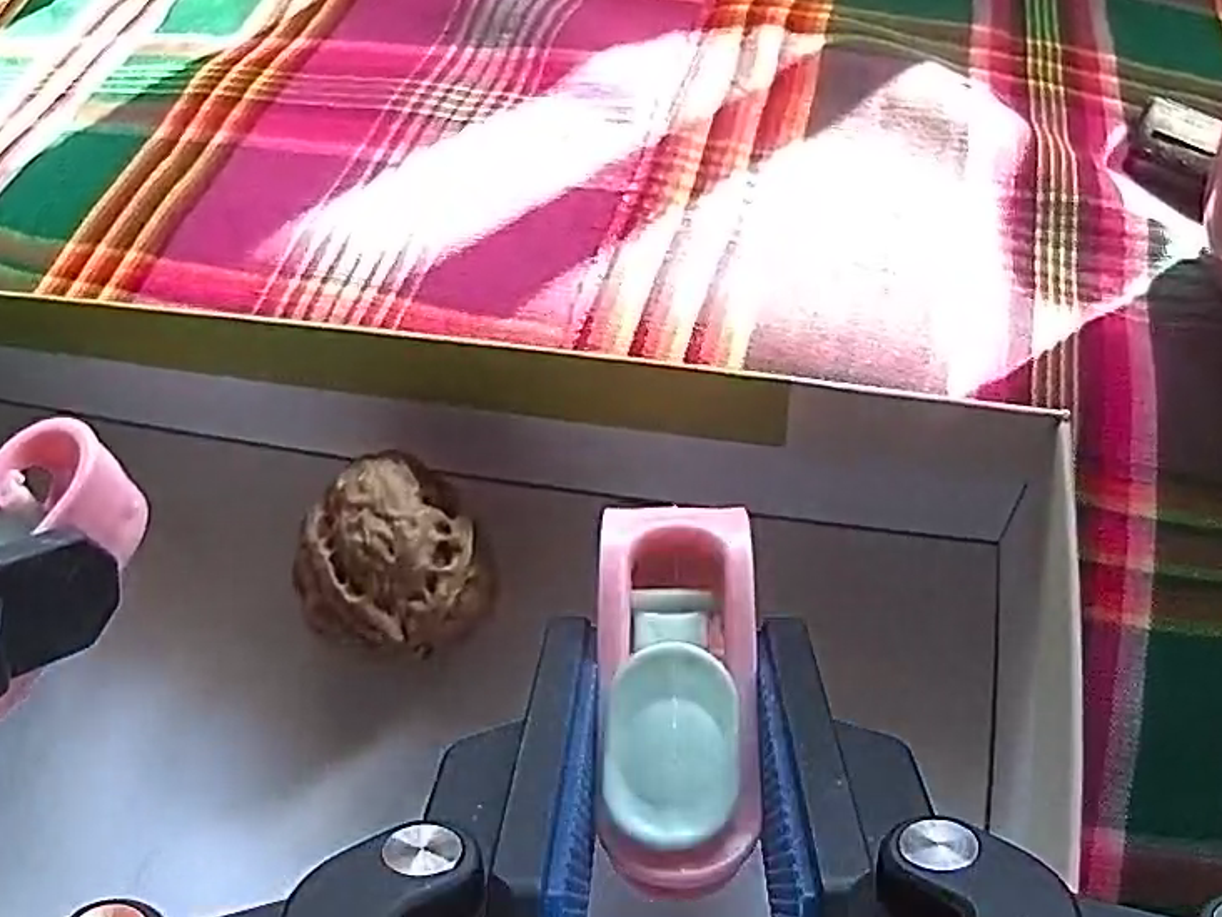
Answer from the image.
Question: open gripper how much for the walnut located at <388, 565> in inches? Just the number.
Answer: 1.1

